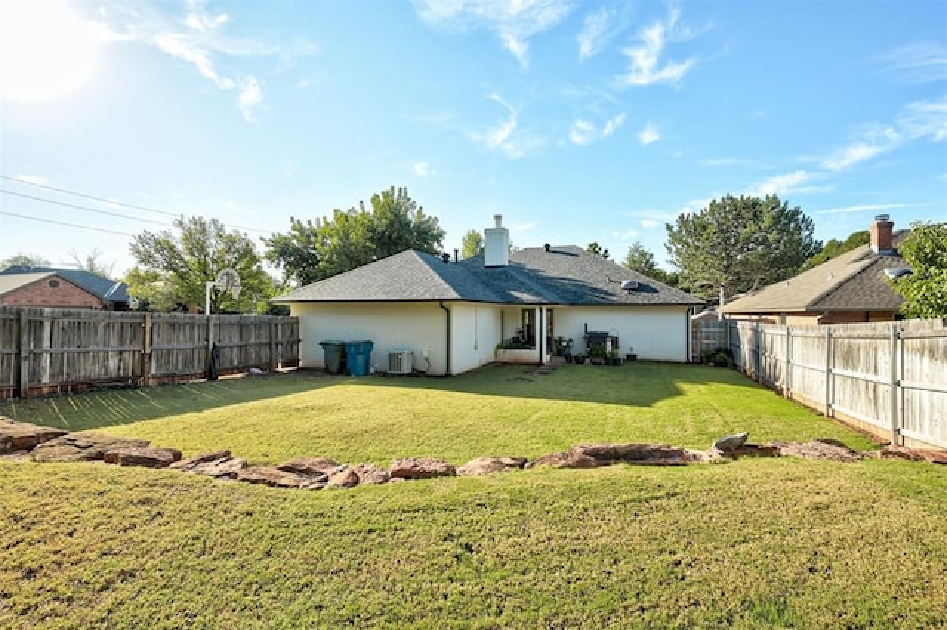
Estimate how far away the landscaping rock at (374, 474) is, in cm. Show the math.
Edge pixels: (356, 473), (388, 472)
True size: about 31.2 cm
Apparent size = sqrt((388 - 356)^2 + (473 - 472)^2) = 32 px
Focal length: about 430 px
Distance from the camera = focal length * true size / apparent size = 430 * 31.2 / 32 = 419.2 cm
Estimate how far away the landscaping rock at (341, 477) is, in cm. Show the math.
Edge pixels: (326, 485), (359, 475)
True size: about 32.0 cm
Apparent size = sqrt((359 - 326)^2 + (485 - 475)^2) = 34 px
Distance from the camera = focal length * true size / apparent size = 430 * 32.0 / 34 = 404.7 cm
